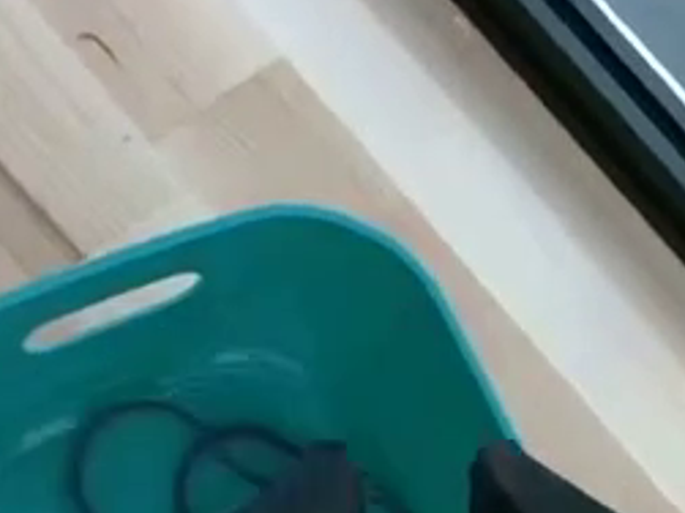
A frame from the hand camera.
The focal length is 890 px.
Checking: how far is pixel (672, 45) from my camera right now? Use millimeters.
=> 1398 mm.
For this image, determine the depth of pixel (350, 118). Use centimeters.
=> 23.9 cm.
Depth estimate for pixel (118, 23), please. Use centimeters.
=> 23.2 cm.
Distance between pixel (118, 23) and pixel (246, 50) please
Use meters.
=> 0.033 m.
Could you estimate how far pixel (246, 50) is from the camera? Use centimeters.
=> 23.8 cm.
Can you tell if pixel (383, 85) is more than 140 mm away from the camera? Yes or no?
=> Yes.
